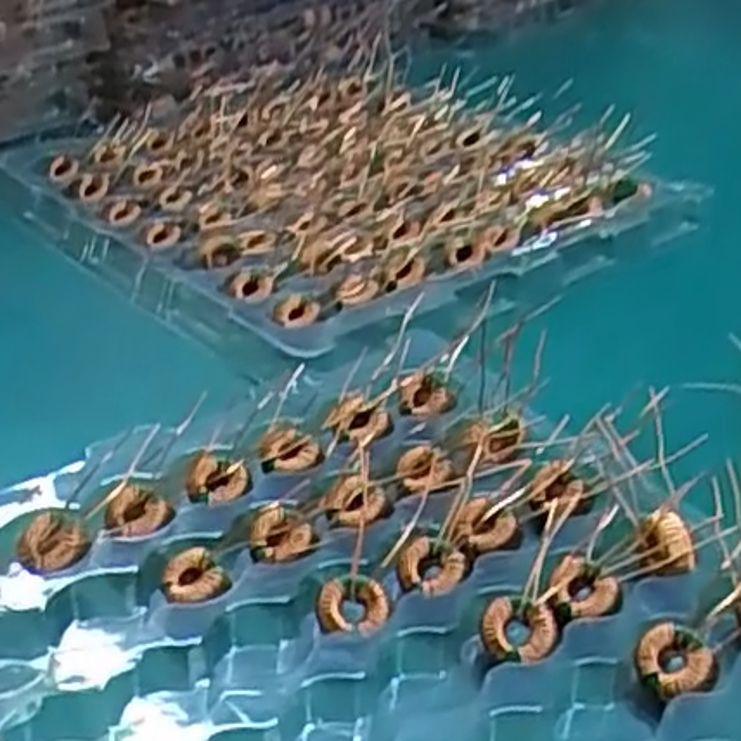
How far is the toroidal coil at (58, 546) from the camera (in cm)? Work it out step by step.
Endpoints: (16, 542), (92, 542)
Real size: about 2.4 cm
Apparent size = 92 - 16 = 76 px
Focal length: about 1140 px
Distance from the camera = focal length * real size / apparent size = 1140 * 2.4 / 76 = 36.0 cm
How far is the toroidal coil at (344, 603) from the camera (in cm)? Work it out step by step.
Endpoints: (315, 604), (390, 604)
Real size: about 2.2 cm
Apparent size = 390 - 315 = 75 px
Distance from the camera = focal length * real size / apparent size = 1140 * 2.2 / 75 = 33.4 cm
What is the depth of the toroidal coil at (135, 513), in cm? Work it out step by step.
Endpoints: (104, 510), (174, 510)
Real size: about 2.3 cm
Apparent size = 174 - 104 = 70 px
Distance from the camera = focal length * real size / apparent size = 1140 * 2.3 / 70 = 37.5 cm
